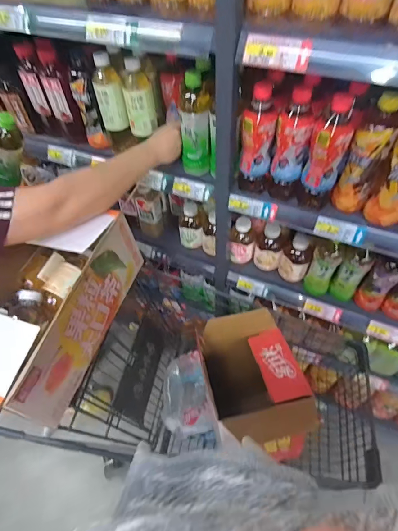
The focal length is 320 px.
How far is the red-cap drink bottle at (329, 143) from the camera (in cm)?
57.5
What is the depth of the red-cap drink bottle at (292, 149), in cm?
61.6
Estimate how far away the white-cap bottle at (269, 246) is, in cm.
87.9
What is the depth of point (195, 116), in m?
0.651
